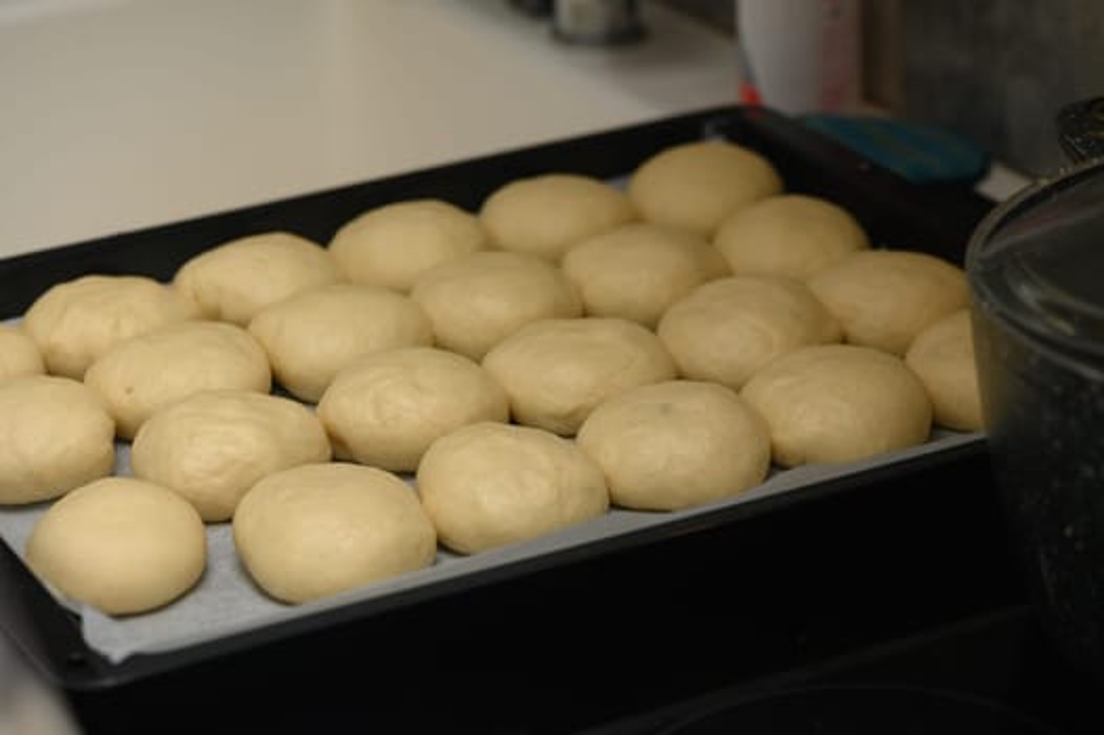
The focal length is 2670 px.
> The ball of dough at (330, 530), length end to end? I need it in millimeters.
Probably 73 millimeters.
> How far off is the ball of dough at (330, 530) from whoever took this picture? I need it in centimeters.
It's about 97.9 centimeters away.
